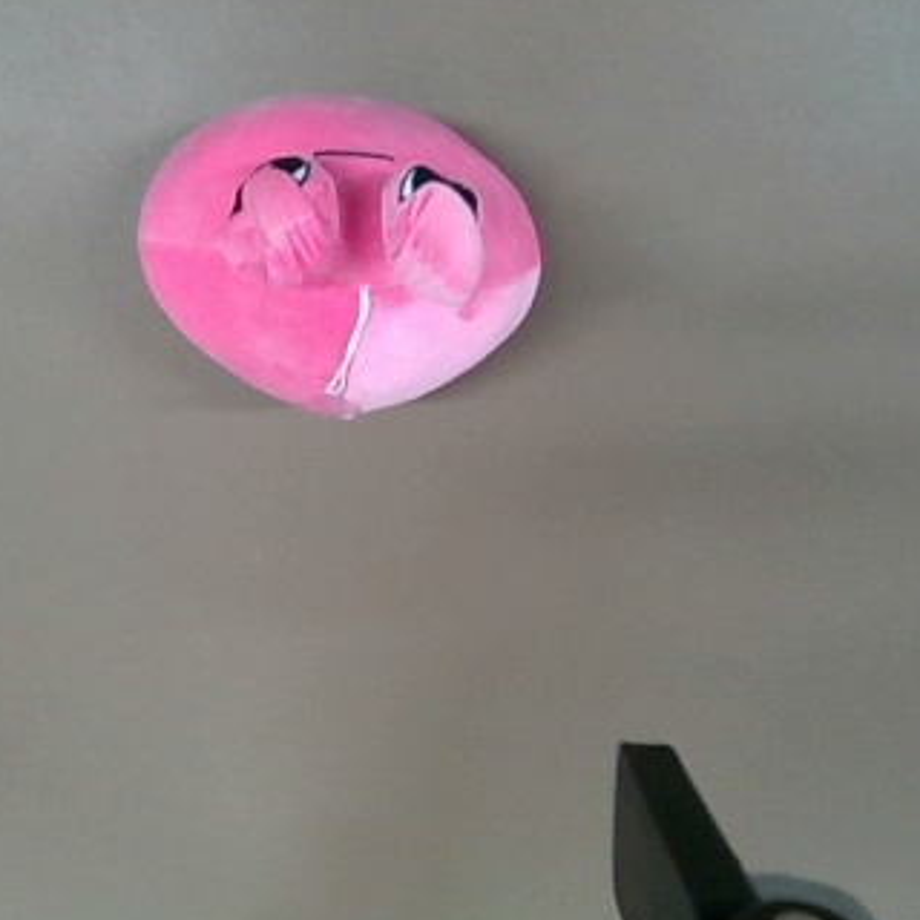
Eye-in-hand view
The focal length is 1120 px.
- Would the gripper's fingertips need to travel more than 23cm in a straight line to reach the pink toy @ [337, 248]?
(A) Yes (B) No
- (A)
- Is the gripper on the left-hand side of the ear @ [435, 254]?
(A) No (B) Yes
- (B)
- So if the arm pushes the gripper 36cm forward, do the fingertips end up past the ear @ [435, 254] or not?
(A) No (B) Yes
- (B)
